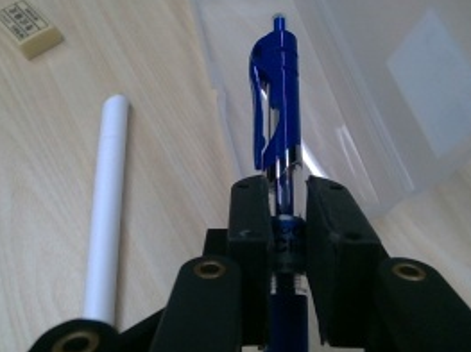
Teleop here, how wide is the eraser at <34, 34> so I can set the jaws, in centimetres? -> Roughly 2.1 centimetres
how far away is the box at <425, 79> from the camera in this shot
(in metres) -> Roughly 0.164 metres
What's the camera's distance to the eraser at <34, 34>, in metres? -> Roughly 0.213 metres
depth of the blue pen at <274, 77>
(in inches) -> Roughly 4.1 inches
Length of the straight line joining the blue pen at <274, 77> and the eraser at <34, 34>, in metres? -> Roughly 0.173 metres
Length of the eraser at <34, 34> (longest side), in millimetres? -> Roughly 32 millimetres
